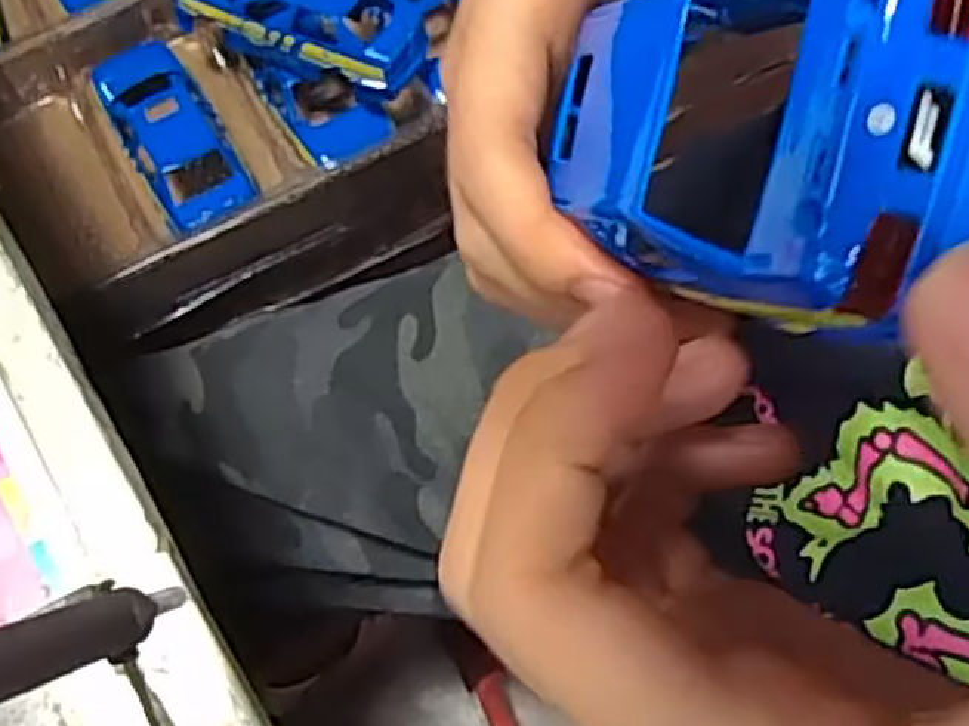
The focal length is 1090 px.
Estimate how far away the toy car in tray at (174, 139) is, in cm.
57.1
